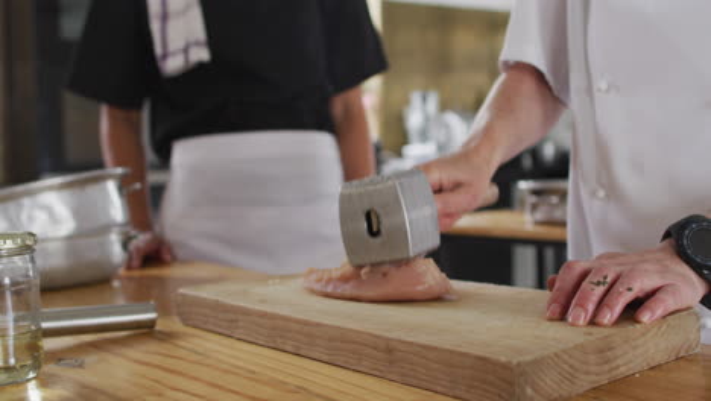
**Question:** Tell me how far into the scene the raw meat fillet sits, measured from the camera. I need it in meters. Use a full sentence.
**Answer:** The scene depth at the raw meat fillet is 1.50 m.

